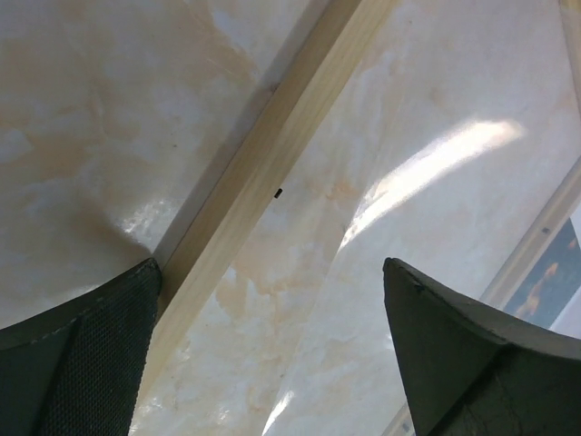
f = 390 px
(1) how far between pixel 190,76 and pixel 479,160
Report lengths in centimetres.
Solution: I get 21.2cm.
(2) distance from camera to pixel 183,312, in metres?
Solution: Roughly 0.164m from the viewpoint.
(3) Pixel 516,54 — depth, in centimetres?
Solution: Pixel 516,54 sits about 23.9cm away.
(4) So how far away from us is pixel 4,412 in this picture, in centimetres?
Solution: Close to 5.9cm.
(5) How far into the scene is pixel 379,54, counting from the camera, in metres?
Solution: Somewhere near 0.174m.
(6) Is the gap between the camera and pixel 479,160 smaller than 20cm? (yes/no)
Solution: no
